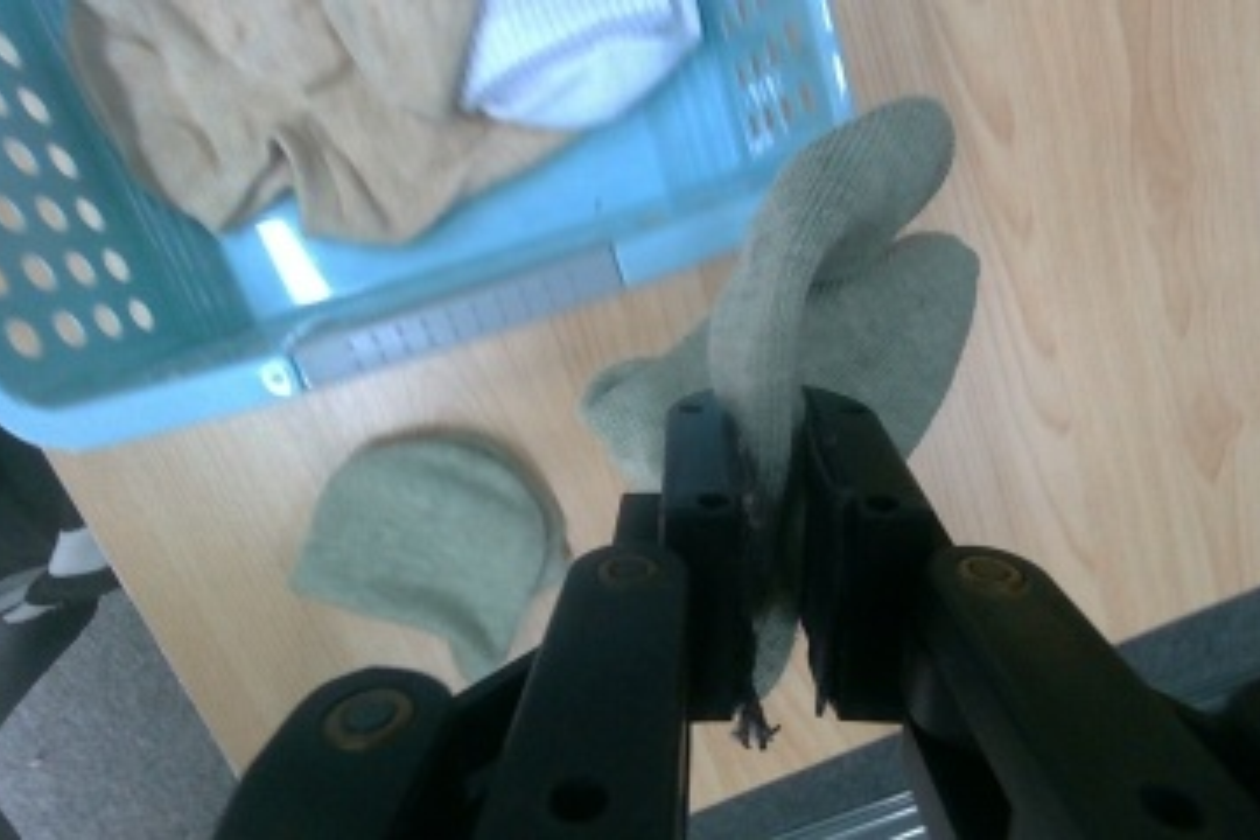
From the lens, the grey-green knitted sock near column 435, row 551 is about twenty-seven centimetres away.
The grey-green knitted sock near column 435, row 551 is roughly eight centimetres across.
